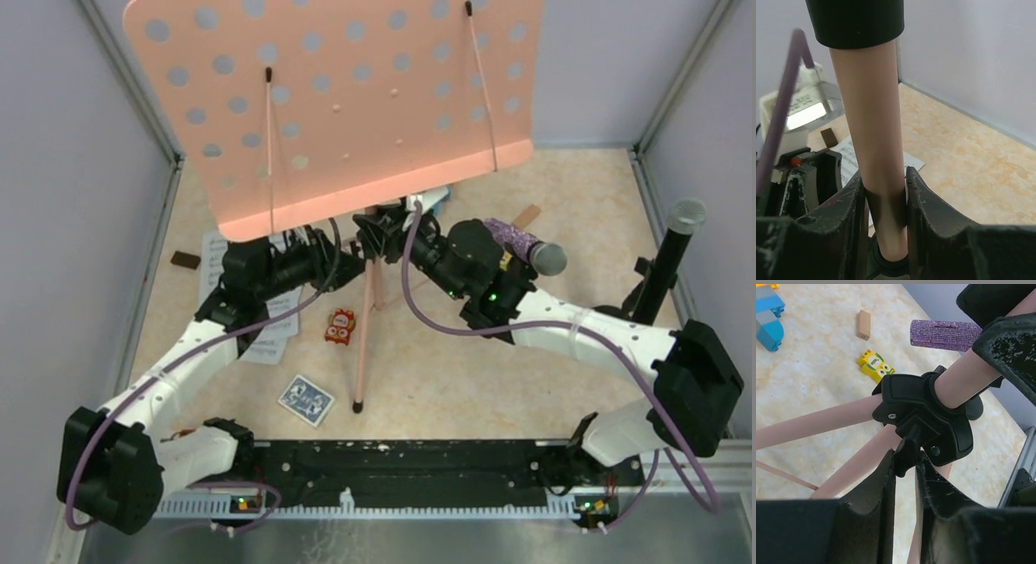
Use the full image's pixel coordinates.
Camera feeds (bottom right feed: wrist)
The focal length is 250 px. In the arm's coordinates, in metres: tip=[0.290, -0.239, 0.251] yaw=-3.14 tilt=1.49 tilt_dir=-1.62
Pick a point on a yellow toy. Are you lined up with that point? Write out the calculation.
Yellow toy: at (875, 366)
Spot straight below the gripper: (906, 456)
Gap right in the picture ≈ 0.059 m (measured parallel to the ground, though from here the point appears left of the landing spot)
Gap up in the picture ≈ 0.311 m
Picture right, in the arm's axes = (cos(yaw), sin(yaw)) = (cos(-3.14), sin(-3.14)) = (-1.000, -0.002)
Picture up, in the arm's axes = (-sin(yaw), cos(yaw)) = (0.002, -1.000)
Move = gap right × picture right + gap up × picture up = 0.059 × (-1.000, -0.002) + 0.311 × (0.002, -1.000) = (-0.058, -0.311) m
New position = tip + move = (0.290, -0.239) + (-0.058, -0.311) = (0.232, -0.550) m
Distance to move = √((-0.058)² + (-0.311)²) = 0.316 m
Lined up (within 0.02 m)? 0.316 ≥ 0.02, so no
